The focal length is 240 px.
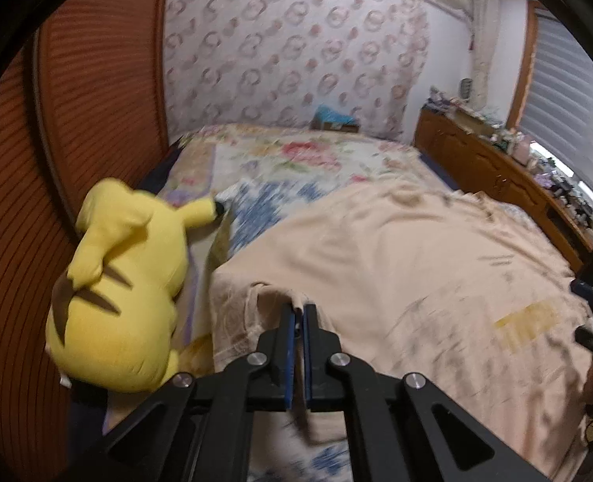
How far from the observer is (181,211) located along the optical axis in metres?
0.486

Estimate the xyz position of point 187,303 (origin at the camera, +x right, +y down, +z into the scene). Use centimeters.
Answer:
(-22.0, 12.3, 44.2)

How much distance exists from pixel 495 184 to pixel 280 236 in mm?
1722

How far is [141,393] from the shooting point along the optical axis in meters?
0.297

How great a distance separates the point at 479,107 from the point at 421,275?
2.308m

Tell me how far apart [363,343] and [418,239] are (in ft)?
0.516

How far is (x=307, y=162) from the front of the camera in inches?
40.17

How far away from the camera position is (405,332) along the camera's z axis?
17.3cm

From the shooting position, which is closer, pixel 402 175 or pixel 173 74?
pixel 402 175

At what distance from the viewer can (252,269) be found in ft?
0.688

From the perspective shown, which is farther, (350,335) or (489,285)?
(489,285)

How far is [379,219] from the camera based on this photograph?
0.905 ft

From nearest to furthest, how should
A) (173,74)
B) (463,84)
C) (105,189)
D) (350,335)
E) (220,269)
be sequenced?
1. (350,335)
2. (220,269)
3. (105,189)
4. (173,74)
5. (463,84)

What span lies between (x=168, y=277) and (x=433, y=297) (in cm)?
41.6

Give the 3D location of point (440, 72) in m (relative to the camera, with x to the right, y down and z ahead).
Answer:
(1.382, -1.656, 1.600)

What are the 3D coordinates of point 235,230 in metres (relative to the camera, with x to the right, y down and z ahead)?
(-0.064, -0.012, 0.249)

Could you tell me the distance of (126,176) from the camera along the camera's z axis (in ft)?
2.144

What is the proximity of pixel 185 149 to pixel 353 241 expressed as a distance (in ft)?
3.282

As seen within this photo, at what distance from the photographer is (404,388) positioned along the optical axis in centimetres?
6.0

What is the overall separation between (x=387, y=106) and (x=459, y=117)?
2.180 ft

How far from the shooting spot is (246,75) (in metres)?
1.552

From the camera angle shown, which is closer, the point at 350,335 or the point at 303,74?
the point at 350,335

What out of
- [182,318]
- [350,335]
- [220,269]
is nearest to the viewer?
[350,335]
